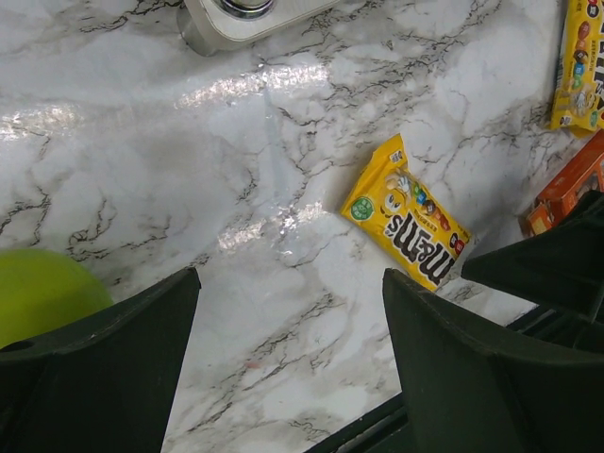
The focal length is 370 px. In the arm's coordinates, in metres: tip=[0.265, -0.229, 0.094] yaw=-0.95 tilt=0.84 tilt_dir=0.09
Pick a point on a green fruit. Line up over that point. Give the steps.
Green fruit: at (47, 292)
Going straight down, the gripper lands at: (227, 243)
Gap right in the picture ≈ -0.084 m
Gap up in the picture ≈ -0.001 m
Picture right, in the arm's axes = (cos(yaw), sin(yaw)) = (cos(-0.95), sin(-0.95)) = (0.582, -0.813)
Picture up, in the arm's axes = (-sin(yaw), cos(yaw)) = (0.813, 0.582)
Move = gap right × picture right + gap up × picture up = -0.084 × (0.582, -0.813) + (-0.001) × (0.813, 0.582) = (-0.050, 0.068) m
New position = tip + move = (0.265, -0.229) + (-0.050, 0.068) = (0.215, -0.161) m
Distance to move = √((-0.050)² + 0.068²) = 0.084 m
Lined up before moving (within 0.02 m)? 0.084 ≥ 0.02, so no
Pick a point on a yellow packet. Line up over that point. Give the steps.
Yellow packet: at (389, 203)
Going straight down, the gripper lands at: (227, 243)
Gap right in the picture ≈ 0.106 m
Gap up in the picture ≈ 0.019 m
Picture right, in the arm's axes = (cos(yaw), sin(yaw)) = (cos(-0.95), sin(-0.95)) = (0.582, -0.813)
Picture up, in the arm's axes = (-sin(yaw), cos(yaw)) = (0.813, 0.582)
Move = gap right × picture right + gap up × picture up = 0.106 × (0.582, -0.813) + 0.019 × (0.813, 0.582) = (0.077, -0.075) m
New position = tip + move = (0.265, -0.229) + (0.077, -0.075) = (0.342, -0.304) m
Distance to move = √(0.077² + (-0.075)²) = 0.107 m
Lined up before moving (within 0.02 m)? 0.107 ≥ 0.02, so no
